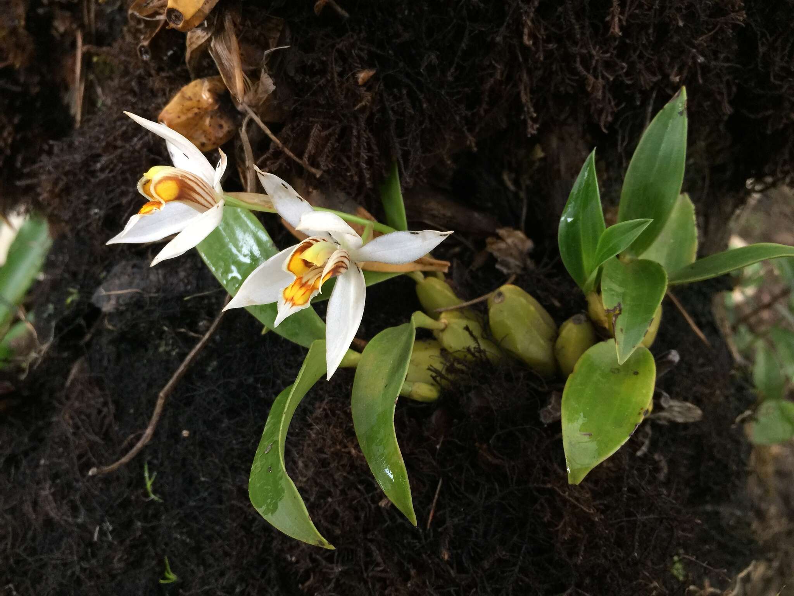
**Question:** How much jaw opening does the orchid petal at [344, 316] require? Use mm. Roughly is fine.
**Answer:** 9 millimetres

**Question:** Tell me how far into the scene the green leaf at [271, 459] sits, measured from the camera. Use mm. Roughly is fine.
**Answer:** 188 millimetres

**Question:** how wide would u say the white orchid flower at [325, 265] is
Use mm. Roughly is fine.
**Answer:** 57 millimetres

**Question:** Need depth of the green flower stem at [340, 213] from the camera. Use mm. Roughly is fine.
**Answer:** 205 millimetres

